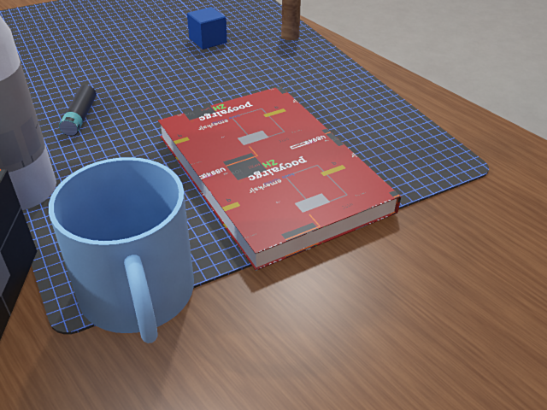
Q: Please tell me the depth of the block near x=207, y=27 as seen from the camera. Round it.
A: 68 centimetres.
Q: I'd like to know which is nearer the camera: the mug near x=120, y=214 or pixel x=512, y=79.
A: The mug near x=120, y=214.
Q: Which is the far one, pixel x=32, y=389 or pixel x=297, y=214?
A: Pixel x=297, y=214.
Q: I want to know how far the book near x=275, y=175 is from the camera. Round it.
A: 49 centimetres.
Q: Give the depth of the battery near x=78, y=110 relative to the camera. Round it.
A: 56 centimetres.
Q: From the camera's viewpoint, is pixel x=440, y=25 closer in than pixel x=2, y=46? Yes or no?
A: No.
